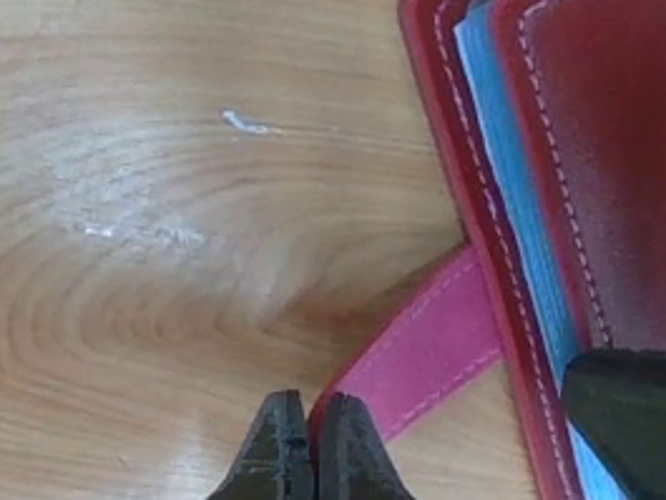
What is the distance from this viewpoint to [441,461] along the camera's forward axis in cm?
18.3

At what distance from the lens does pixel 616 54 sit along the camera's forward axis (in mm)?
158

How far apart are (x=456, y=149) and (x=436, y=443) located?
51 mm

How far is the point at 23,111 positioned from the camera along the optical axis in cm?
14.1

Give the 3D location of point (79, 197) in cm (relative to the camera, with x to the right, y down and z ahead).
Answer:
(-3.4, -0.7, 14.6)

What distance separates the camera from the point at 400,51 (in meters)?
0.164

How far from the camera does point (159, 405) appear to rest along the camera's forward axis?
0.158m

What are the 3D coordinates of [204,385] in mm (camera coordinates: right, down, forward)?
(-19, 20, 161)

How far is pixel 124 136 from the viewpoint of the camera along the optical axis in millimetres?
148

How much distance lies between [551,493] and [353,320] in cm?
5.1

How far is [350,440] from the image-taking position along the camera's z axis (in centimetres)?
12.1

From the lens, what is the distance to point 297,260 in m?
0.163

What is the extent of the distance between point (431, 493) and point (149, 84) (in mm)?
85

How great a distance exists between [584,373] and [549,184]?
1.15 inches

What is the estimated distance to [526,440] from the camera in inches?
7.50

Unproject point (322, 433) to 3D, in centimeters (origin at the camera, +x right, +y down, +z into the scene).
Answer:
(-0.1, 2.2, 12.7)
